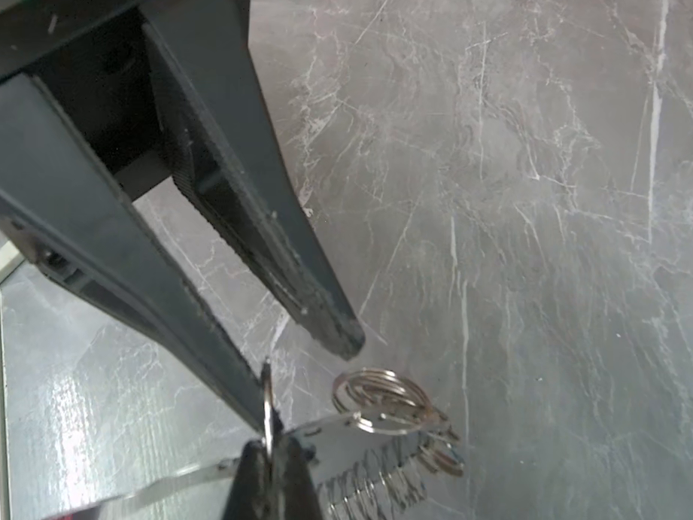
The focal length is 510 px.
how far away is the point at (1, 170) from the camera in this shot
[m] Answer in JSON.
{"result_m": 0.079}

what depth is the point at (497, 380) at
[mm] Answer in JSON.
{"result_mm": 292}

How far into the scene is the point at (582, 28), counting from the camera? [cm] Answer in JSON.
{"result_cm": 42.1}

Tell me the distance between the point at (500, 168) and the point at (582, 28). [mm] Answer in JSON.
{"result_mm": 162}

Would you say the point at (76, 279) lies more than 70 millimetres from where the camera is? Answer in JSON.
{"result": true}

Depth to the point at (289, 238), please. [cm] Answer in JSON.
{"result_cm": 10.0}

